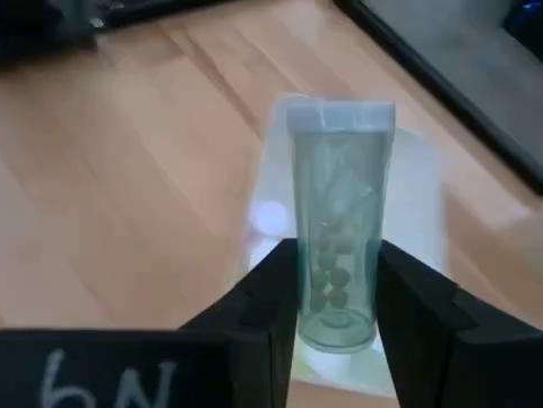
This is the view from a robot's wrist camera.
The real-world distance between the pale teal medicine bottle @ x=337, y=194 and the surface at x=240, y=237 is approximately 22.0 centimetres.
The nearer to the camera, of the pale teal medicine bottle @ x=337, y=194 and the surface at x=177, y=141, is the pale teal medicine bottle @ x=337, y=194.
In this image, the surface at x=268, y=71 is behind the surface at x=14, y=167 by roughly 12.0 centimetres.
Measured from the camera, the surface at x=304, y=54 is 43.7 centimetres away.
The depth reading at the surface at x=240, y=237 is 30.2 centimetres.
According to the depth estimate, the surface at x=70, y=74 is 34.2 centimetres from the camera.
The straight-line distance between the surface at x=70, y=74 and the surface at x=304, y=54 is 24.8 centimetres.
